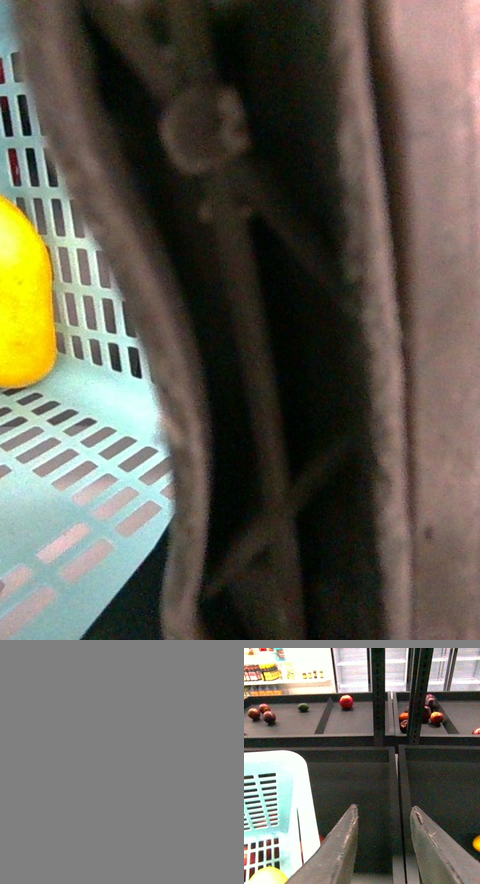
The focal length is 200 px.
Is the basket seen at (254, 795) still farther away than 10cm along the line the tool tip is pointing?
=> Yes.
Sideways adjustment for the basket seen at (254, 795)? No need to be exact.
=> Left: 22cm.
